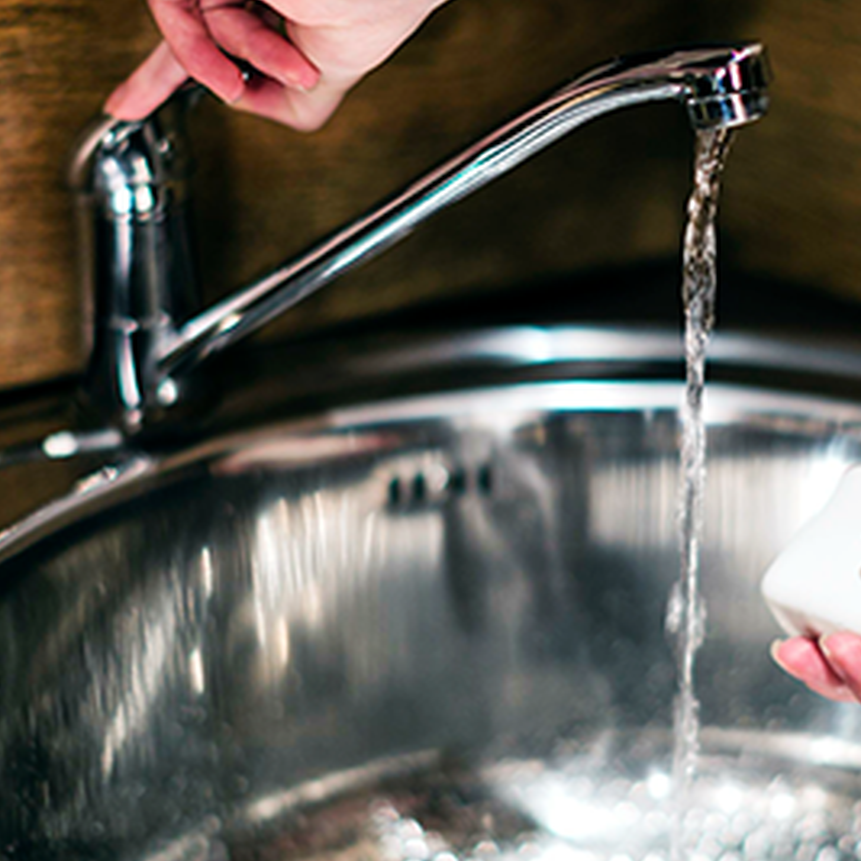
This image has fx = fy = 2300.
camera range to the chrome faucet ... 26.7 in
